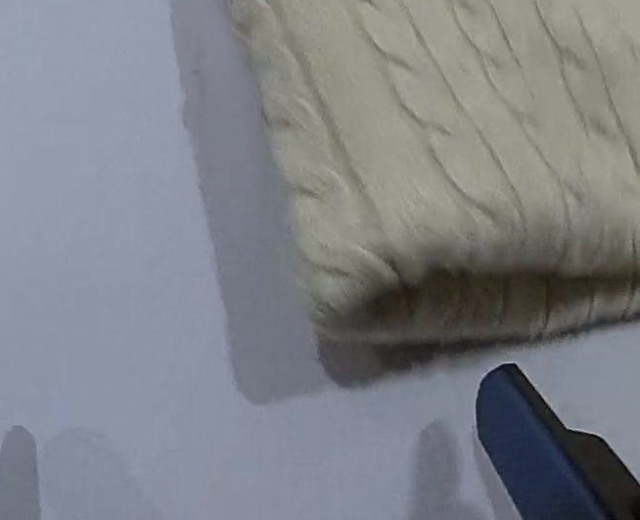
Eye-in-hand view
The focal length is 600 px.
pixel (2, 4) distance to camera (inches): 7.5
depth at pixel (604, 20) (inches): 5.7
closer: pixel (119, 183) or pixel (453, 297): pixel (453, 297)
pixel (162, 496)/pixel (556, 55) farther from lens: pixel (556, 55)
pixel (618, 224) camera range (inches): 4.8
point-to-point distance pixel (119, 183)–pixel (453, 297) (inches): 3.4
